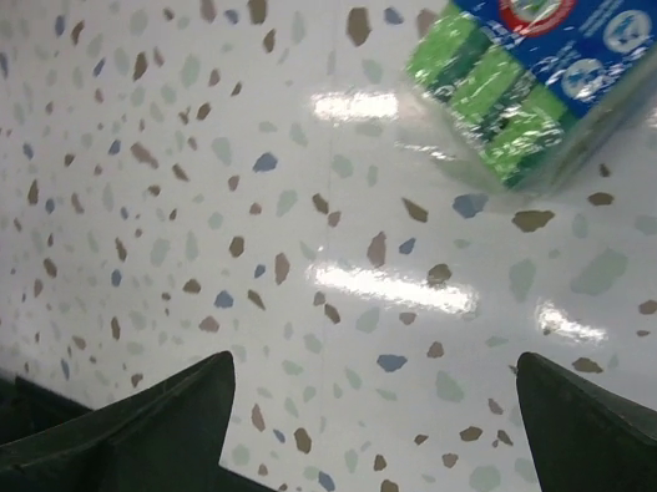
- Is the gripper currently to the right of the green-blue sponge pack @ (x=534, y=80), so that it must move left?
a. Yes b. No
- b
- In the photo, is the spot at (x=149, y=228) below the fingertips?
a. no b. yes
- a
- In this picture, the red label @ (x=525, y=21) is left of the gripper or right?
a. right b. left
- a
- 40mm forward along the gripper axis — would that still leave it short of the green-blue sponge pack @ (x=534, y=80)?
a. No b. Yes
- b
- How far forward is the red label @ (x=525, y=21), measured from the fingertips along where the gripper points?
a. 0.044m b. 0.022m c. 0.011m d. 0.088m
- d
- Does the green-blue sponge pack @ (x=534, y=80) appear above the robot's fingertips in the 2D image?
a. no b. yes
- b
